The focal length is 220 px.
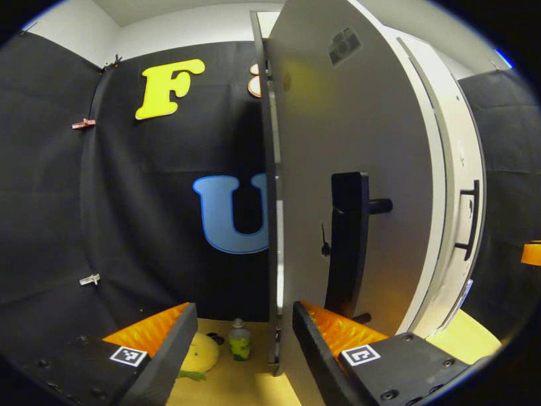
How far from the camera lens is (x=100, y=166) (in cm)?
62.5

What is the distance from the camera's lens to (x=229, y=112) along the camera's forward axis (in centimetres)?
70.3

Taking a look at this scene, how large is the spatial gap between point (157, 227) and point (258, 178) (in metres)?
0.432

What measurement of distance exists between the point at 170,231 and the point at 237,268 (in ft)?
0.982

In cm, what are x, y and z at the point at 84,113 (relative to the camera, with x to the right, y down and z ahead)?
(-76.5, -44.8, 55.3)

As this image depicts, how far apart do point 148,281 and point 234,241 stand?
41.7cm

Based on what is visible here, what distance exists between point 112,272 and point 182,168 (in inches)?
22.64

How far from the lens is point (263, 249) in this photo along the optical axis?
2.516ft

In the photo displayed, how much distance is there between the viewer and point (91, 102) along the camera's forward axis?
1.882 feet

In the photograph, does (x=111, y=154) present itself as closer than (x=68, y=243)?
No

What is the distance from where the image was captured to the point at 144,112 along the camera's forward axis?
0.648 m

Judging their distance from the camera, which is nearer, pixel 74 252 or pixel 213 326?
pixel 74 252

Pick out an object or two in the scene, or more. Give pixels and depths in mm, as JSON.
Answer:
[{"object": "small bottle", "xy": [238, 340], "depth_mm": 507}]

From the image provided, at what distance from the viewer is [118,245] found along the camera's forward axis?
660mm

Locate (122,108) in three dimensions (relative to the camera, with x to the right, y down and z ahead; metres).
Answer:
(-0.591, -0.452, 0.629)

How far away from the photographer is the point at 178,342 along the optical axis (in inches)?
3.28

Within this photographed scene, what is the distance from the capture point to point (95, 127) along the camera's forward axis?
599 mm

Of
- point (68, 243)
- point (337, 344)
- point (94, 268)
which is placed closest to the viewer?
point (337, 344)
